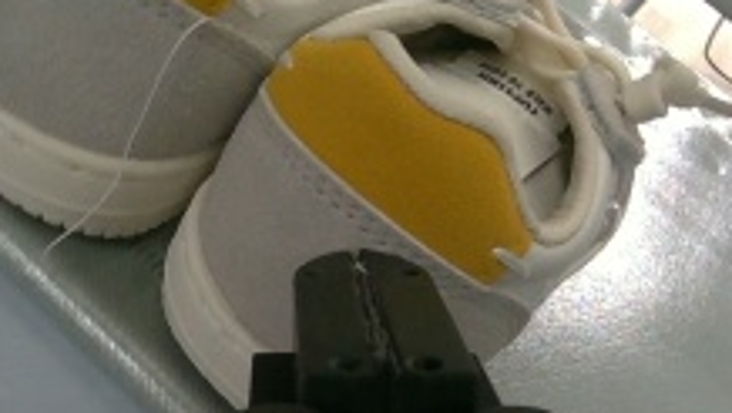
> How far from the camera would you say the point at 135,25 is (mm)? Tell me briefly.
About 118 mm.
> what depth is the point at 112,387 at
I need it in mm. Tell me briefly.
Close to 131 mm.
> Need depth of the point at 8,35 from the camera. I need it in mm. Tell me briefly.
122 mm or so.
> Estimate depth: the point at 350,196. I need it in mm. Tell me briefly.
The camera is 112 mm from the point at 350,196.
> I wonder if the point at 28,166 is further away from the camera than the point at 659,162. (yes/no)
no
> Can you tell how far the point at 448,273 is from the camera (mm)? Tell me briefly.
Maybe 108 mm.
